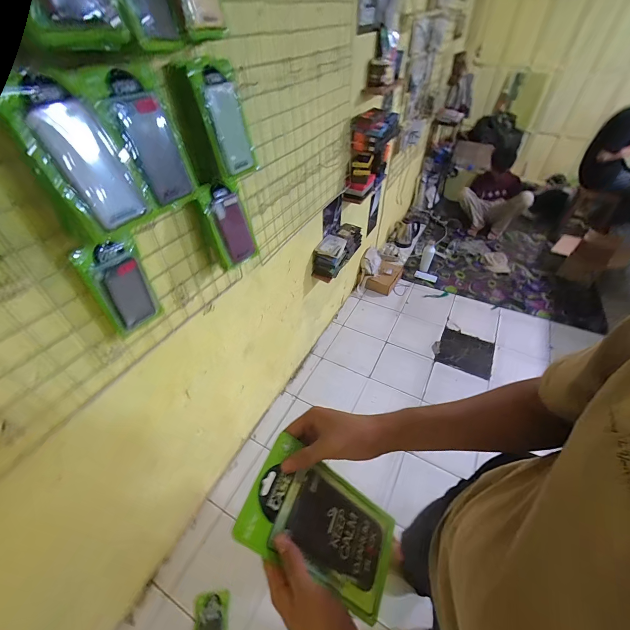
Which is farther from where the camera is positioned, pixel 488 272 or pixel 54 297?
pixel 488 272

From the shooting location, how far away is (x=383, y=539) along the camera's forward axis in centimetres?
38.2

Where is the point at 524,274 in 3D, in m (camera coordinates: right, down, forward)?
(1.586, -0.309, 2.289)

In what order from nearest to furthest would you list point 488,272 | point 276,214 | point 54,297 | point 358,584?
point 358,584, point 54,297, point 276,214, point 488,272

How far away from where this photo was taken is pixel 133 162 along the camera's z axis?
1.613 feet

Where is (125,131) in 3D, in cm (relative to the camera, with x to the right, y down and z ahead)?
(-30.1, -29.3, 48.1)

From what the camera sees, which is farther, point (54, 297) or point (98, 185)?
point (54, 297)

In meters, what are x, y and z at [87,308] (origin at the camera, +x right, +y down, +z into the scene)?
(-0.447, -0.012, 0.594)

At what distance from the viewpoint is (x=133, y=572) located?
3.336 feet

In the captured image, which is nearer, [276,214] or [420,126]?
[276,214]

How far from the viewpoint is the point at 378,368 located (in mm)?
1726

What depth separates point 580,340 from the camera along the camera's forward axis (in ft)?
5.789

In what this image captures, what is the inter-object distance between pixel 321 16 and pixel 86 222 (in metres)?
0.901

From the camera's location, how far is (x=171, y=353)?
0.883 m

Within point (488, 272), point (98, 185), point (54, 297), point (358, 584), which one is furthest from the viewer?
point (488, 272)

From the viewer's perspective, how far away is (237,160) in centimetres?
67.3

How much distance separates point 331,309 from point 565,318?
1.467 metres

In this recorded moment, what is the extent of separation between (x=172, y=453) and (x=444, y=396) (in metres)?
1.270

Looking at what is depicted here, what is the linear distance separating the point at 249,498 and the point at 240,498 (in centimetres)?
113.1

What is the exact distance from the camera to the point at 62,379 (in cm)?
59.3

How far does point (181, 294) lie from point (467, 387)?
1472 mm

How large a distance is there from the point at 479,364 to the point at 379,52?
157.3 centimetres

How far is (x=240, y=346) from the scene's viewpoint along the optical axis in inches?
44.23
